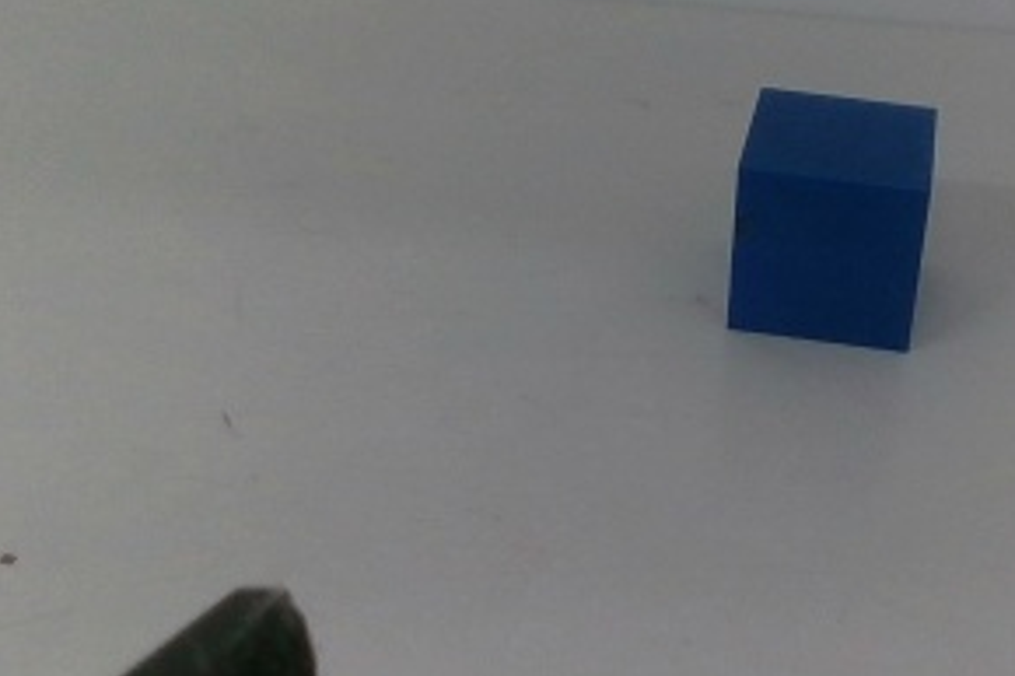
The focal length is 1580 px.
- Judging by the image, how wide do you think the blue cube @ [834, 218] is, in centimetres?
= 5.1
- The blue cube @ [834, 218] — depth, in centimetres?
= 42.1
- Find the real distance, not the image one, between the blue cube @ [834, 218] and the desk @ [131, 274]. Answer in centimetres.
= 19.7
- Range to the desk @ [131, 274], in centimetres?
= 44.3
